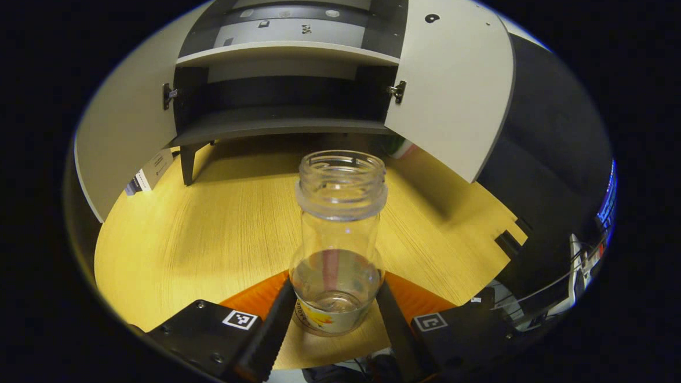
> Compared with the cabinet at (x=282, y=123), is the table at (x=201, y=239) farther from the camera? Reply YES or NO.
NO
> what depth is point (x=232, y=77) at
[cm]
That's 36.1 centimeters.
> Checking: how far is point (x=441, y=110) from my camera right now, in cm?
21.4 centimeters.
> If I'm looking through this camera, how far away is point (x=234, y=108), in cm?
Approximately 40.0 centimeters.
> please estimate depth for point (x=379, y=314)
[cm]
About 15.1 centimeters from the camera.
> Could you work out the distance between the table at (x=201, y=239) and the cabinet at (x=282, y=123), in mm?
Best guess: 245 millimeters.
